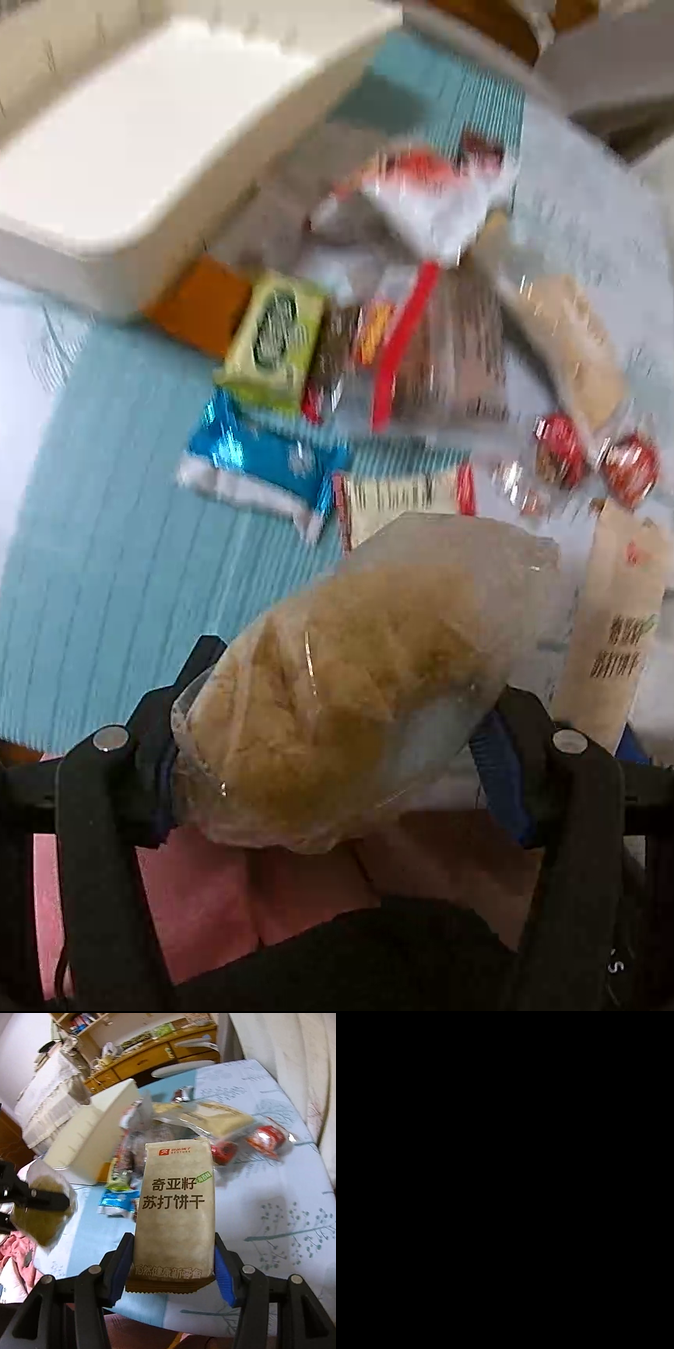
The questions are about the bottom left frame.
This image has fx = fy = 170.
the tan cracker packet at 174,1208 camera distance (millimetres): 103
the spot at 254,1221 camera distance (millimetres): 189
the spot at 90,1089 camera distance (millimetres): 1282
